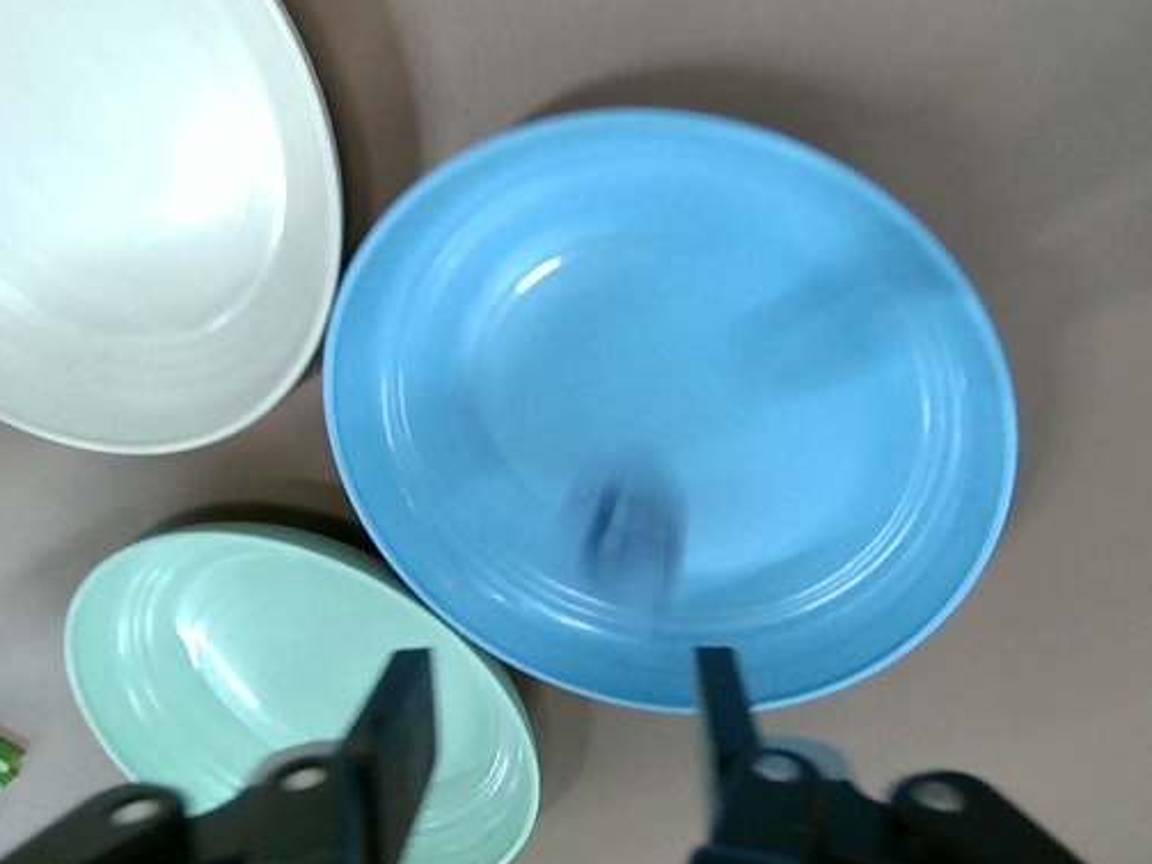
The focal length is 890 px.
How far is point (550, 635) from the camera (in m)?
0.295
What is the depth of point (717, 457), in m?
0.270
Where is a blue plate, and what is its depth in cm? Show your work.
Location: (669, 395)
Edges: (328, 410), (1015, 410)
Apparent span = 1015 - 328 = 687 px
Actual span: about 19.2 cm
Depth = focal length * actual span / apparent span = 890 * 19.2 / 687 = 24.9 cm
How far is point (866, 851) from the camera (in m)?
0.105
